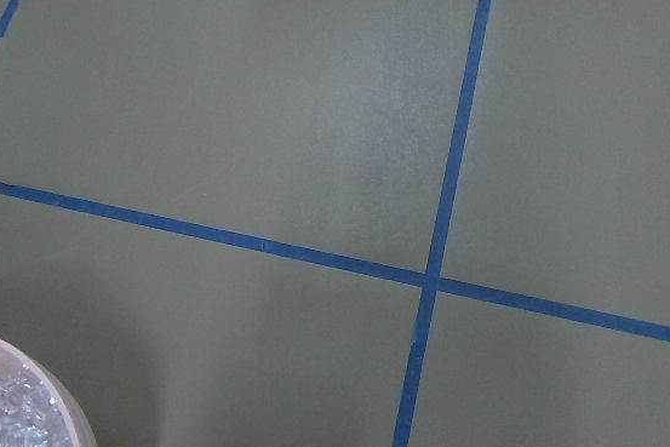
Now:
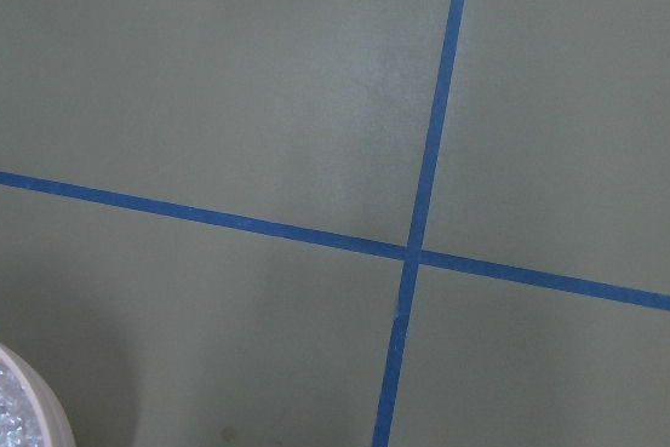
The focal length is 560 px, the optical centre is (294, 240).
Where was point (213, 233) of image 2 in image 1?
[236, 254]
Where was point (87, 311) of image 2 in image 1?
[112, 328]
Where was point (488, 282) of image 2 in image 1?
[504, 311]
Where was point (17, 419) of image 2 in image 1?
[43, 433]
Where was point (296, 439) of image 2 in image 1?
out of view
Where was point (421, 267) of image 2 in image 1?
[438, 293]
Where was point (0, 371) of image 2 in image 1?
[28, 384]
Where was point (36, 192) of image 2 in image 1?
[65, 209]
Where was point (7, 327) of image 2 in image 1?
[33, 341]
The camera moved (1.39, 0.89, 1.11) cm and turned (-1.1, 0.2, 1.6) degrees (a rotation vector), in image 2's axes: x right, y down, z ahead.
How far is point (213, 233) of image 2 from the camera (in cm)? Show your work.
In image 1: (236, 254)
Lens distortion: small
Corrected for the turn = (236, 254) rotated by (1.1, -0.2, -1.6) degrees = (234, 245)
Disparity in x = 234 - 213 = 21 px
Pixels from centre = 234 - 294 = -60 px
Depth = (focal length * move right - pixels from centre * move ahead) / disparity = (560 * 1.39 - (-60) * 1.11) / 21 = (778.4 - (-66.6)) / 21 = 845 / 21 = 40.2 cm
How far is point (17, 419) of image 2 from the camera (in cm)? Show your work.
In image 1: (43, 433)
Lens distortion: small
Corrected for the turn = (43, 433) rotated by (1.1, -0.2, -1.6) degrees = (48, 428)
Disparity in x = 48 - 17 = 31 px
Pixels from centre = 48 - 294 = -246 px
Depth = (focal length * move right - pixels from centre * move ahead) / disparity = (560 * 1.39 - (-246) * 1.11) / 31 = (778.4 - (-273.06)) / 31 = 1051.46 / 31 = 33.9 cm
